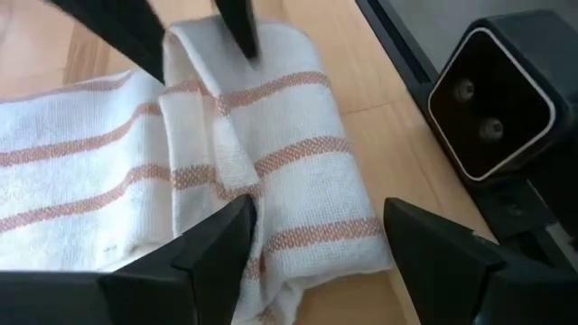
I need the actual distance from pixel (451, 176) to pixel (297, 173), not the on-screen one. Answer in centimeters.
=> 6.9
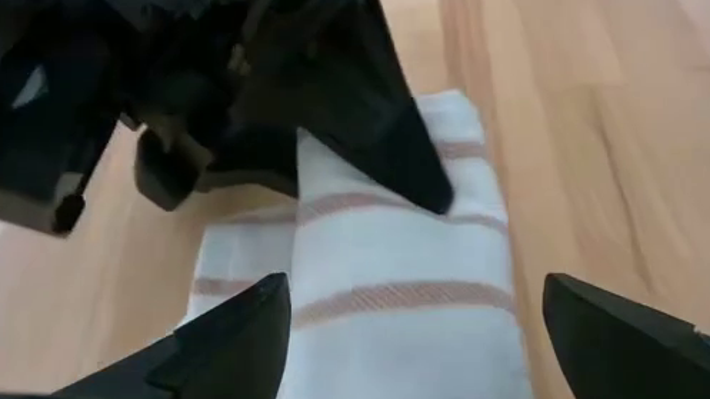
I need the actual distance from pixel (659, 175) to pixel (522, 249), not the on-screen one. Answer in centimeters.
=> 8.3
